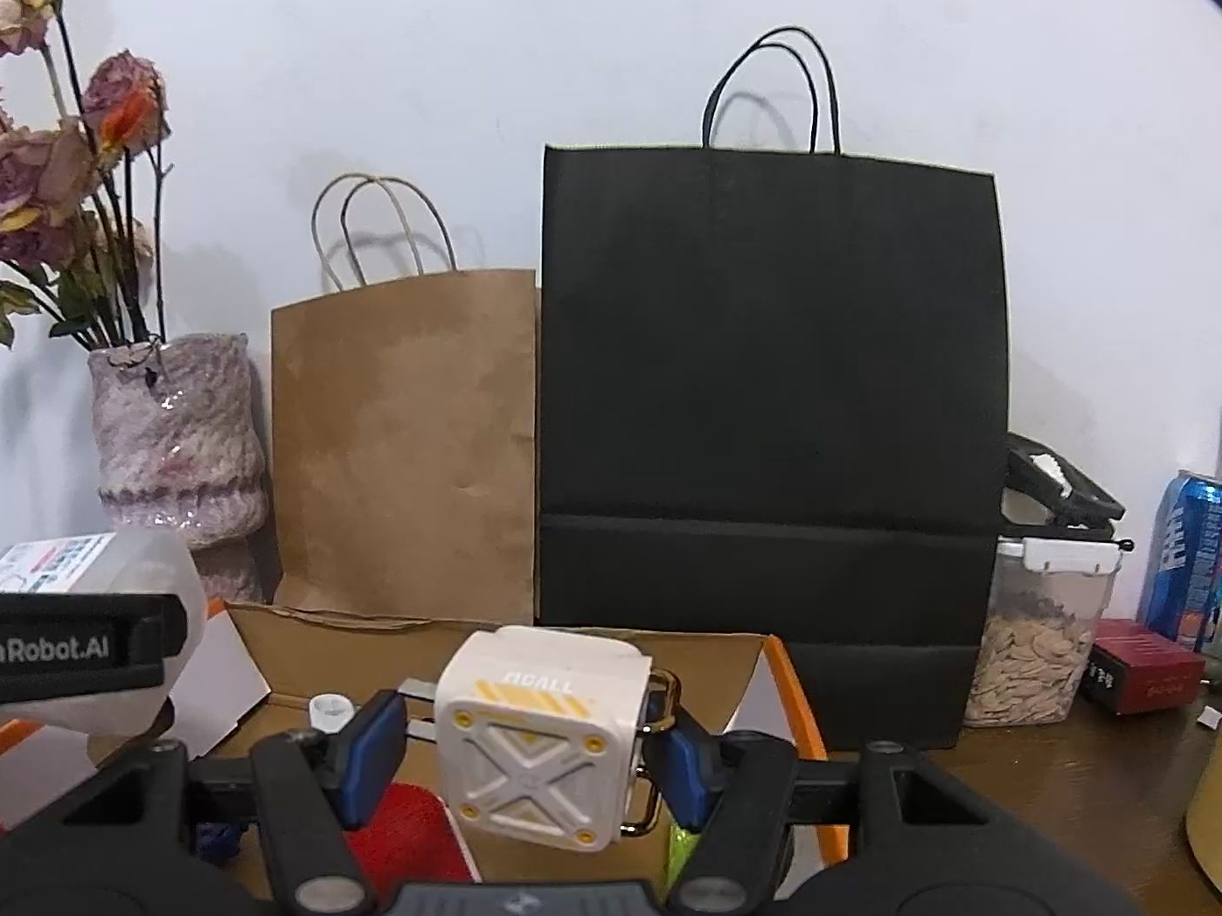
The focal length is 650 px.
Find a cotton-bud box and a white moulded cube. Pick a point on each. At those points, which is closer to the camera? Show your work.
Cotton-bud box: pixel (86, 567), depth ≈ 16.6 cm
White moulded cube: pixel (541, 738), depth ≈ 11.9 cm
Comparison: 11.9 < 16.6
Answer: white moulded cube
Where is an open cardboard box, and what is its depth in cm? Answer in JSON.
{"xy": [786, 681], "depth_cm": 27.1}
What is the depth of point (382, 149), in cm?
41.4
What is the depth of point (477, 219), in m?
0.417
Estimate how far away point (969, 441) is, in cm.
27.8
